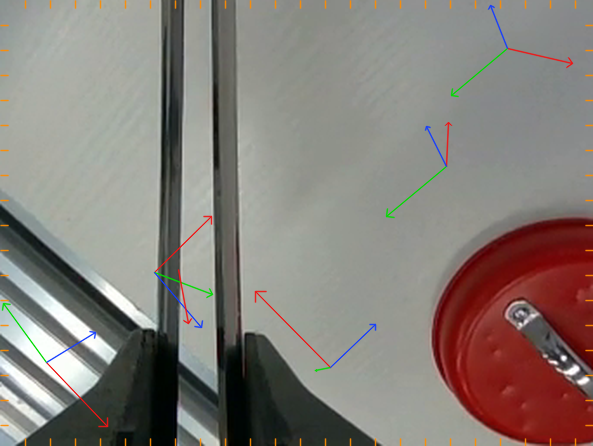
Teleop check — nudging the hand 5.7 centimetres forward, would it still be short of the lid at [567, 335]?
yes
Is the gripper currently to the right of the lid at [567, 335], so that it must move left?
no
